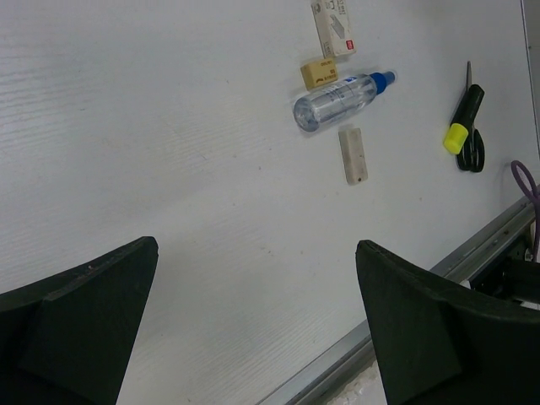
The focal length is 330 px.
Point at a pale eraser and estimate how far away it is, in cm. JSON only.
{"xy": [349, 137], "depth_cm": 32.5}
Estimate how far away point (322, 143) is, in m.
0.32
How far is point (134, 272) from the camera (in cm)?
12.5
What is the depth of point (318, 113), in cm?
28.0
